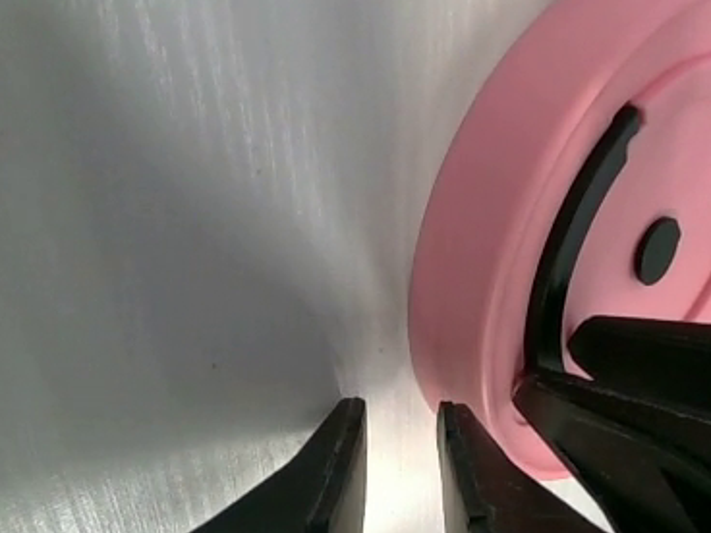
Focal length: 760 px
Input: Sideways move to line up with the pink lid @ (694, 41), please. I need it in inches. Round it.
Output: 2 right
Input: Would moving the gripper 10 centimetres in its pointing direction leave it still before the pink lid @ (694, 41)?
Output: No
